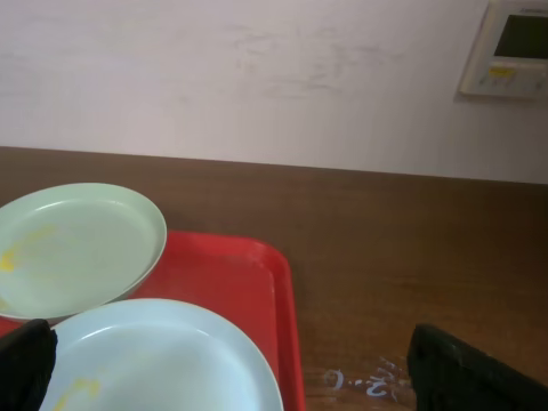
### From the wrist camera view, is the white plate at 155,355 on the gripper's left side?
yes

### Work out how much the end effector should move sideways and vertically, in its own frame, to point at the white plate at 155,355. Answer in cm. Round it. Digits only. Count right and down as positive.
[-6, 15]

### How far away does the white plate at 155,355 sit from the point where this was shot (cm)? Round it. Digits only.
28

